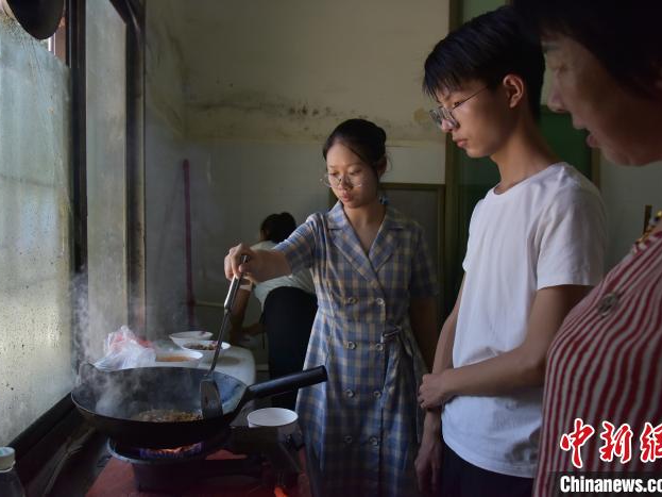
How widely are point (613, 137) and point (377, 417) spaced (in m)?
1.36

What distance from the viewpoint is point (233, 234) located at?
4.27 meters

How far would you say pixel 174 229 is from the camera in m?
3.85

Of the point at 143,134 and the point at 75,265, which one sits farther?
the point at 143,134

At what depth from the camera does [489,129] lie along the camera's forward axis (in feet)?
3.84

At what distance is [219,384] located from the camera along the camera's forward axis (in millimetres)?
1452

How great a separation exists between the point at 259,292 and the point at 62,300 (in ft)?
6.24

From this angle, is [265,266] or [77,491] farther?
[265,266]

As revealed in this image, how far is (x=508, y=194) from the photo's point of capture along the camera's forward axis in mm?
1143

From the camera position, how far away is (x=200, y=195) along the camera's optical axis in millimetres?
4226

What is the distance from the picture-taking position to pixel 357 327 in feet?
6.08

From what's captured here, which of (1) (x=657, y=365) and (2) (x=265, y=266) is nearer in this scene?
(1) (x=657, y=365)

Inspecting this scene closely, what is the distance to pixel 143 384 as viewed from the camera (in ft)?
4.83

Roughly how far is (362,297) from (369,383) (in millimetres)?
284

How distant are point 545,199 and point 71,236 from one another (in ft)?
4.70

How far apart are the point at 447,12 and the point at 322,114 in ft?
4.22

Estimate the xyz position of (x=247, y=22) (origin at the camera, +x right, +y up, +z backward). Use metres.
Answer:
(-0.65, 1.73, -4.26)

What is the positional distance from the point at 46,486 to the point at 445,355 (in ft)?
3.27

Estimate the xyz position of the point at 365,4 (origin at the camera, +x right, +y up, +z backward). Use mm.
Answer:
(266, 1907, -4359)

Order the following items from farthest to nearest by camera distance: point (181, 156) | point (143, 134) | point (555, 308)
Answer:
1. point (181, 156)
2. point (143, 134)
3. point (555, 308)

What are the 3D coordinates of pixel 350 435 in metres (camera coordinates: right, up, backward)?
(0.06, -0.62, -1.83)

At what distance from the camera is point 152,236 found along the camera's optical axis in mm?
3220

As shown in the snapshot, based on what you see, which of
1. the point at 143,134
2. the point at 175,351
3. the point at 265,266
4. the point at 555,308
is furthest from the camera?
the point at 143,134
